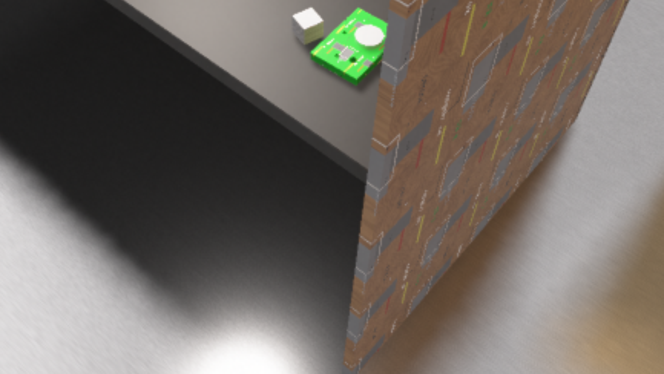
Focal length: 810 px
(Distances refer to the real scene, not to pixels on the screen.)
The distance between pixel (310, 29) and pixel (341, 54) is 54 mm.
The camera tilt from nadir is 34 degrees.
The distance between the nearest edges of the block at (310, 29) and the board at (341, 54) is 12 mm.
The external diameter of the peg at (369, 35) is 38 mm.
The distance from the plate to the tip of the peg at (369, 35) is 8 mm.
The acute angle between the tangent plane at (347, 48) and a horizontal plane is 2 degrees.
